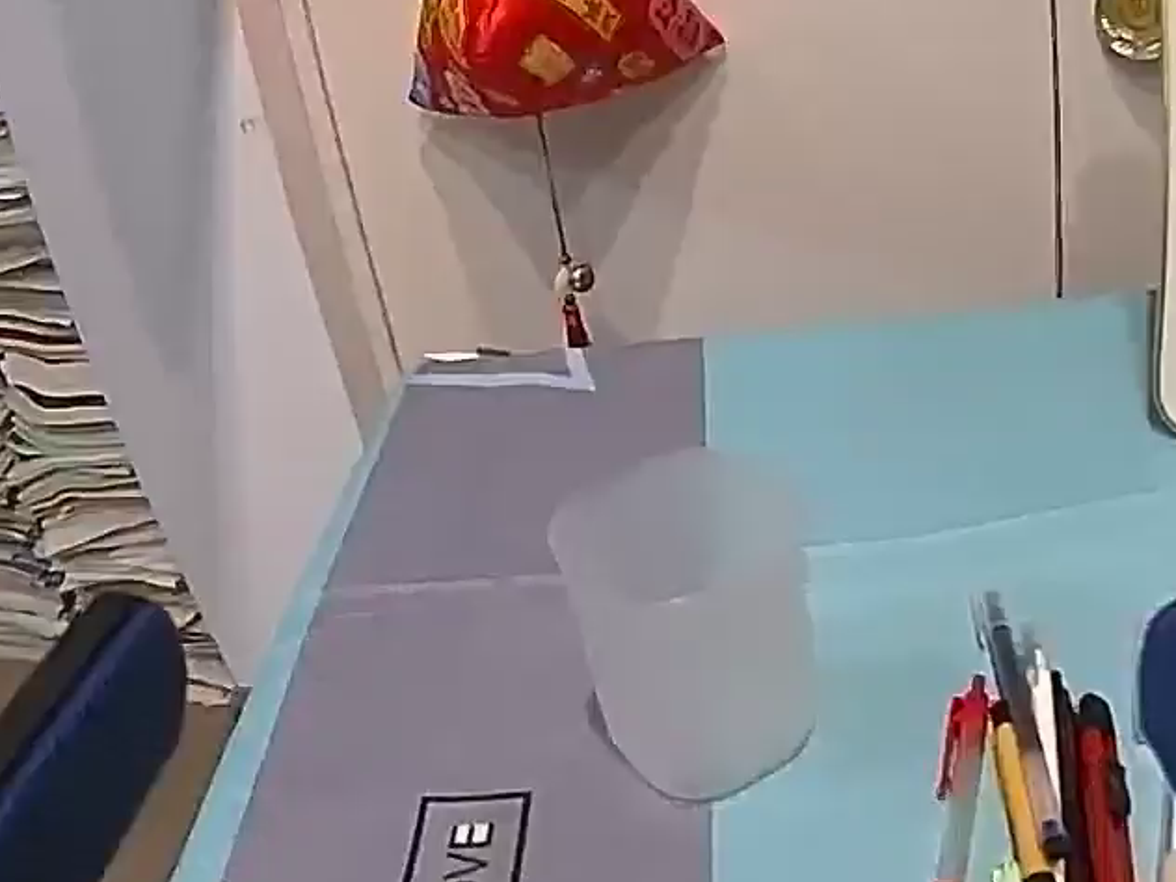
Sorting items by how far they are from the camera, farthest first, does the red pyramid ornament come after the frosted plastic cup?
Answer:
no
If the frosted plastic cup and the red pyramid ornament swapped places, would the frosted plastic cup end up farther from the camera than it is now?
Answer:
yes
